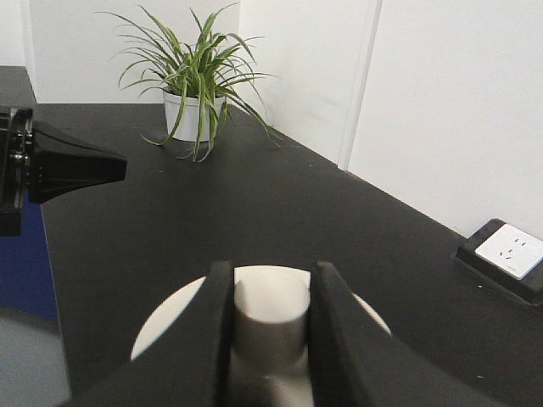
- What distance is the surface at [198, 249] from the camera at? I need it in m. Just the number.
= 0.697
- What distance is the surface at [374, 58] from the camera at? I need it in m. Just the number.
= 1.029
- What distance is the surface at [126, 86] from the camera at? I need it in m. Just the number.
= 1.469
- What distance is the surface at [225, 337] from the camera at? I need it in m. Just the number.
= 0.087
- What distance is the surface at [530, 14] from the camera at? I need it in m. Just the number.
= 0.716
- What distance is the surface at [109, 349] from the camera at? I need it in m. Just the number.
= 0.485
